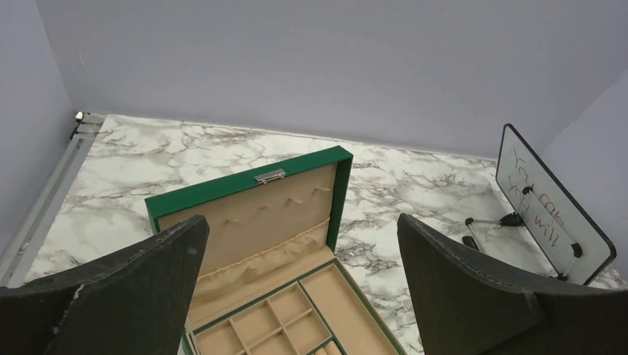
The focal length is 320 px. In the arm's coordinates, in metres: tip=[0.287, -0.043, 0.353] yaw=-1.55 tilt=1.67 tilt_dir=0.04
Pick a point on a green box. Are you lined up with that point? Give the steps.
Green box: pixel (273, 275)
Where the gripper would land if it went straight down: below the picture
Error right in the picture ≈ 0.026 m
Error up in the picture ≈ 0.128 m
Picture right, in the arm's axes = (cos(yaw), sin(yaw)) = (cos(-1.55), sin(-1.55)) = (0.021, -1.000)
Picture up, in the arm's axes = (-sin(yaw), cos(yaw)) = (1.000, 0.021)
Move = error right · picture right + error up · picture up = 0.026 · (0.021, -1.000) + 0.128 · (1.000, 0.021) = (0.129, -0.023) m
Goal = tip + move = (0.287, -0.043) + (0.129, -0.023) = (0.416, -0.066) m
Length of the move = √(0.129² + (-0.023)²) = 0.131 m
Lined up (within 0.02 m)? 0.131 ≥ 0.02, so no
